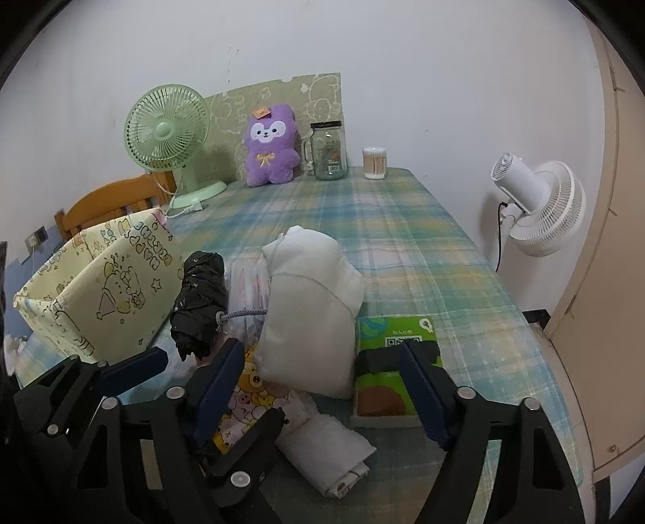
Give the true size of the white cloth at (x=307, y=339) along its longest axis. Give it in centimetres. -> 9 cm
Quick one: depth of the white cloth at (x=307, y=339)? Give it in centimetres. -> 12 cm
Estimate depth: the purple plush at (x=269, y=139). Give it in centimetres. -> 53 cm
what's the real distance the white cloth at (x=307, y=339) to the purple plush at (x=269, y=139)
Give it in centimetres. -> 56 cm
